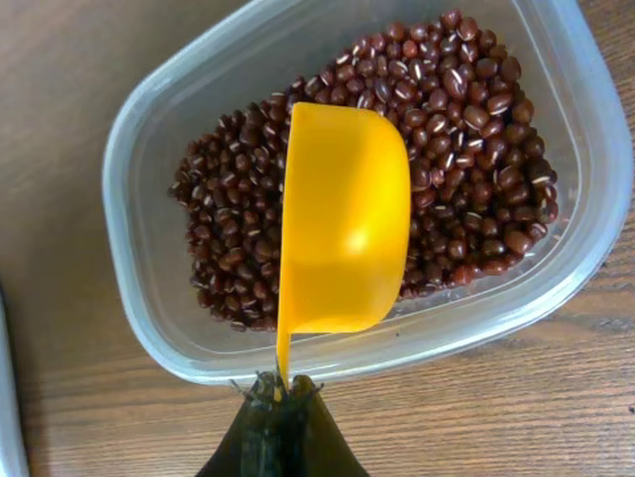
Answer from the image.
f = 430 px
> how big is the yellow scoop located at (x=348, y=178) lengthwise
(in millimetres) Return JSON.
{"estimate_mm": 60}
